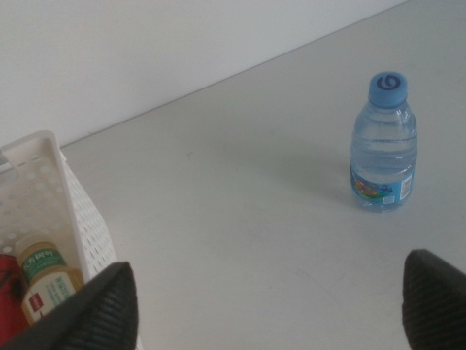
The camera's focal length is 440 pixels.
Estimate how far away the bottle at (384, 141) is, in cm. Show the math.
Actual span: about 5.9 cm
Endpoints: (351, 141), (416, 141)
Span in pixels = 416 - 351 = 65 px
Distance from the camera = focal length * actual span / span in pixels = 440 * 5.9 / 65 = 39.9 cm
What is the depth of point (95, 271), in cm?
38.1
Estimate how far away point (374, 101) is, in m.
0.372
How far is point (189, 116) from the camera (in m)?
0.636
